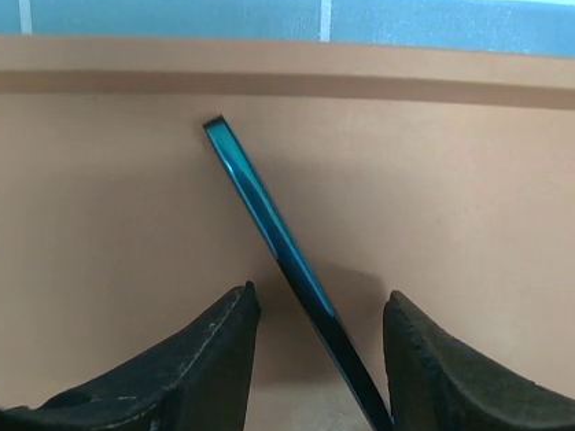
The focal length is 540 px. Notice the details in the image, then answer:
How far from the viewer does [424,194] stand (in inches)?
5.80

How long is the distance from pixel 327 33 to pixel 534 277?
0.093m

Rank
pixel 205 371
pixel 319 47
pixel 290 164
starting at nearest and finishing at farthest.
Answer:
pixel 205 371 < pixel 319 47 < pixel 290 164

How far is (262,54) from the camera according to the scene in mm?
120

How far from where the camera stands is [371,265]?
15.1cm

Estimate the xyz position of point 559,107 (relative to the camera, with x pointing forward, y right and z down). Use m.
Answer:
(0.143, 0.075, -0.030)

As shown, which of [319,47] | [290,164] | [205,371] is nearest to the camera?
[205,371]

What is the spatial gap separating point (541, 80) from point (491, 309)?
6.8 cm

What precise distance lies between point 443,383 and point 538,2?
0.415 ft

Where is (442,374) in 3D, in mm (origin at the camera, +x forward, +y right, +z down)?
(83, 25, 25)

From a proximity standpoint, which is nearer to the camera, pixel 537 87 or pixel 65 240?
pixel 537 87

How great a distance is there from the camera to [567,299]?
0.155m

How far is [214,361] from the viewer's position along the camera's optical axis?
9.6 centimetres

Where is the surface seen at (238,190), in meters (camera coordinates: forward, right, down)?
(0.145, -0.013, -0.007)

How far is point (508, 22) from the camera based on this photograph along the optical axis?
15.5 centimetres

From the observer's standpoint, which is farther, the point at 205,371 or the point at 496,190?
the point at 496,190

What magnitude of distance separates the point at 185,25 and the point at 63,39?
0.042 meters

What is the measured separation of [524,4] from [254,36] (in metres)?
0.080

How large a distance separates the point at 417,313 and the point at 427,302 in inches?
1.47

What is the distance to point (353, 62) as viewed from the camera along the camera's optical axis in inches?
4.75

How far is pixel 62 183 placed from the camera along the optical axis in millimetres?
144

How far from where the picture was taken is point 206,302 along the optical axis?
0.496ft

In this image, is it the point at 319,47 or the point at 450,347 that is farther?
the point at 319,47
